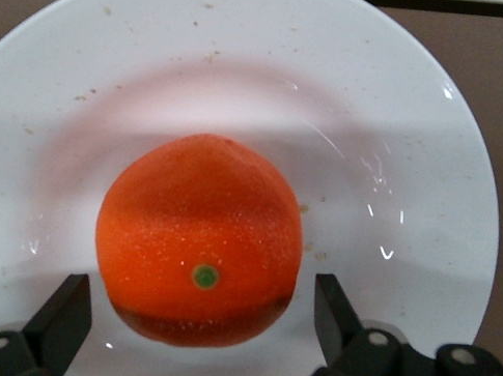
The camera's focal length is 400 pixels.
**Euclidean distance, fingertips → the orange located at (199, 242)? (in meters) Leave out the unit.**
0.052

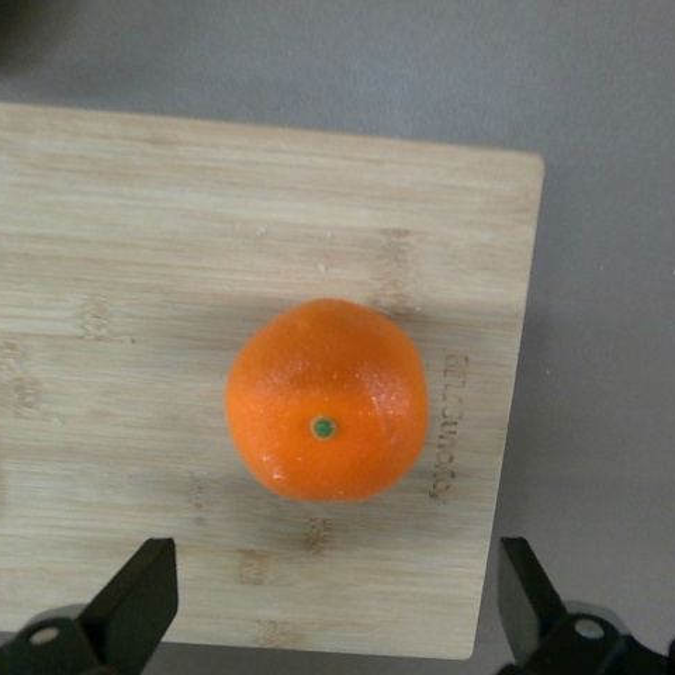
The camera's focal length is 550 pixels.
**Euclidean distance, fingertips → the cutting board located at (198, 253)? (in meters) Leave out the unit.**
0.129

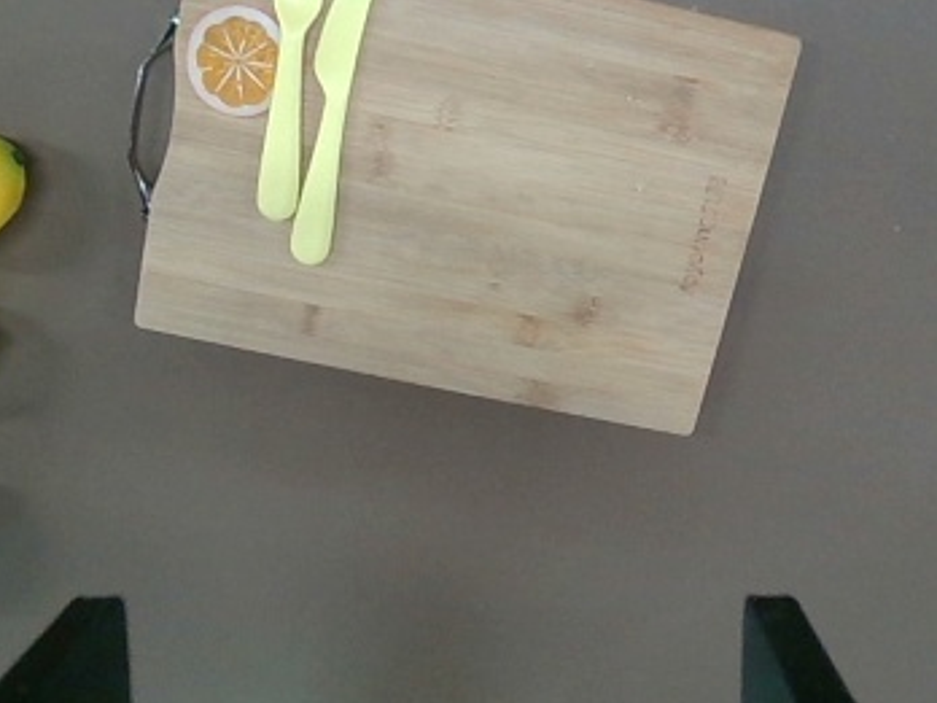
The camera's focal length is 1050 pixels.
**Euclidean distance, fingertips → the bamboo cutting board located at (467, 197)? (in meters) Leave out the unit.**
0.420

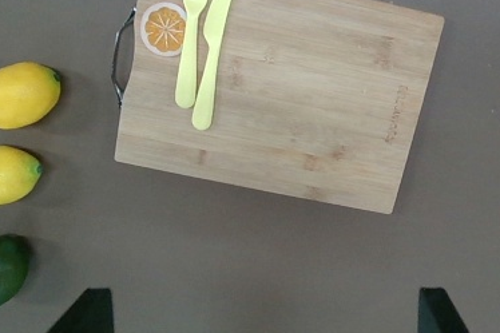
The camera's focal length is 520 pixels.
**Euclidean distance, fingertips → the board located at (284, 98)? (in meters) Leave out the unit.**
0.420

